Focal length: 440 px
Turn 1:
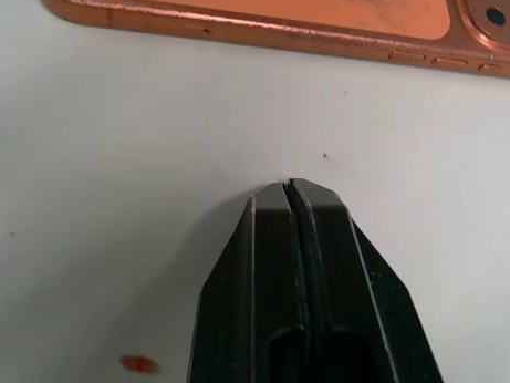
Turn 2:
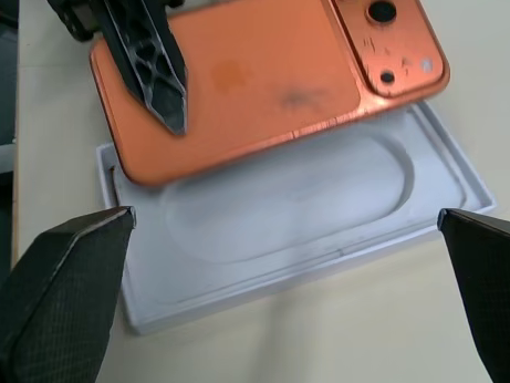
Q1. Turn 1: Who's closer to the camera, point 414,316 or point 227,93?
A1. Point 414,316 is in front.

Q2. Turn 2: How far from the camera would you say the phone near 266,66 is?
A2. It's about 19.7 cm away.

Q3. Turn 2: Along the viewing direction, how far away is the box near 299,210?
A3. Maybe 22.9 cm.

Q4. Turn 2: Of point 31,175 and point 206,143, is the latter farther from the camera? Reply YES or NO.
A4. NO

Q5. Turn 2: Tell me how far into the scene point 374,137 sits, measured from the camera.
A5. Somewhere near 24.8 cm.

